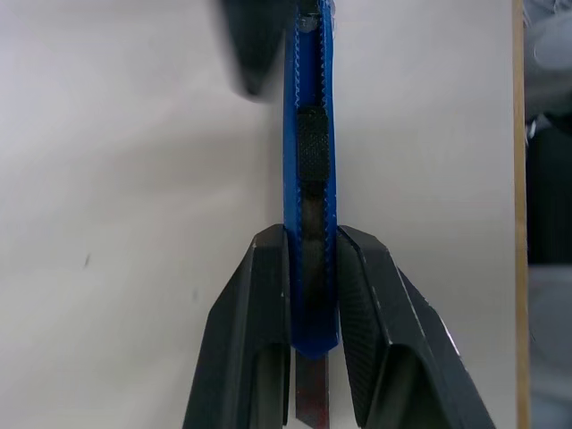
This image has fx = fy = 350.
1. What's the 3D distance the blue cutter at column 308, row 134 to point column 256, row 258? No need to be exact.
About 4 cm
2. What's the 3D distance point column 164, row 206 to point column 516, row 177? No need to be exact.
About 11 cm
3. What's the 3D distance point column 295, row 130 to point column 444, row 225? No need to be exact.
About 5 cm
4. What's the 3D distance point column 548, row 67 to point column 222, row 162? No need to be exact.
About 34 cm
5. What's the depth to point column 164, row 206? No need to be exact.
About 11 cm
6. Along the camera's depth axis, how much farther is point column 548, row 67 than the blue cutter at column 308, row 134? No need to be exact.
About 21 cm
